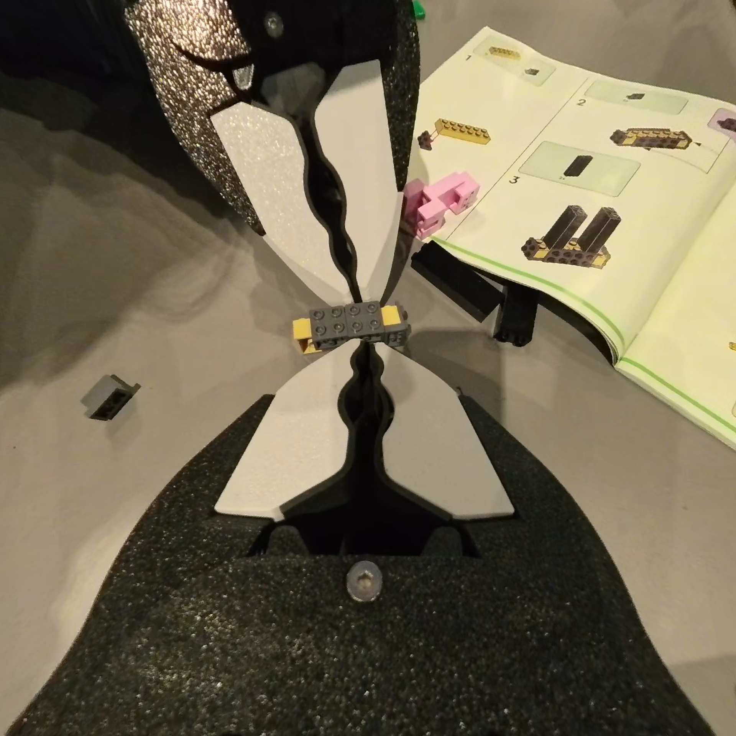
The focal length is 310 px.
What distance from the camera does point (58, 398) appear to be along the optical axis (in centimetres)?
14.6

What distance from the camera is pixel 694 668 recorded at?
0.382ft

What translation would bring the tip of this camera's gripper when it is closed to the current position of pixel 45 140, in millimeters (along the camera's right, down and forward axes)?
(-201, -132, 49)

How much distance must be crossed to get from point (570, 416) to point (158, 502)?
160mm

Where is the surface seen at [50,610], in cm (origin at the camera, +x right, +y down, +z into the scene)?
(-12.4, 9.5, 12.1)

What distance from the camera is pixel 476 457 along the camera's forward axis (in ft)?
0.247

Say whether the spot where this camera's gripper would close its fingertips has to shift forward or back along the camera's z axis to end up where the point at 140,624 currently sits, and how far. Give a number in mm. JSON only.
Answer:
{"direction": "back", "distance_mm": 99}

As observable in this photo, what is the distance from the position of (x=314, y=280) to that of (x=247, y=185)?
1.69 inches

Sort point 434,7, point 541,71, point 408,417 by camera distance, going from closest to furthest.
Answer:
point 408,417, point 541,71, point 434,7

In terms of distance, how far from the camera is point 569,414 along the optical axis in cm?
14.5

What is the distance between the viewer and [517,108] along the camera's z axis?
0.655 feet

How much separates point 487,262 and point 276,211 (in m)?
0.105

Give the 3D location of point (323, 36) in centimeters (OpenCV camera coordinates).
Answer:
(-1.5, -10.9, 10.2)

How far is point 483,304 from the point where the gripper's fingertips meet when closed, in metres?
0.061

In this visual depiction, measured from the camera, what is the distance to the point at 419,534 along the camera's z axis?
69mm

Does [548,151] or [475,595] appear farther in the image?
[548,151]

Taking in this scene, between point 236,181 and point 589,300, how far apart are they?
0.518 feet

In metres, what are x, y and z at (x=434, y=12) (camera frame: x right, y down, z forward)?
(0.049, -0.264, 0.229)

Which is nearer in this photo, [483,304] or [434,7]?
[483,304]

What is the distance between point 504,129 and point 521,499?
226 mm

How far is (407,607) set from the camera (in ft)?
0.153

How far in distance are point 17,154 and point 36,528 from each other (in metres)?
0.220

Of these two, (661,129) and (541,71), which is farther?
(541,71)

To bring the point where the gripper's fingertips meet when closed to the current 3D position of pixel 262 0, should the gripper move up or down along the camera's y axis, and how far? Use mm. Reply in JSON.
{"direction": "up", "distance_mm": 103}

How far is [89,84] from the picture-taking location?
20.8cm

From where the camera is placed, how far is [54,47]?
182mm

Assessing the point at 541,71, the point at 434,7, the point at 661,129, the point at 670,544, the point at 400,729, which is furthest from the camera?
the point at 434,7
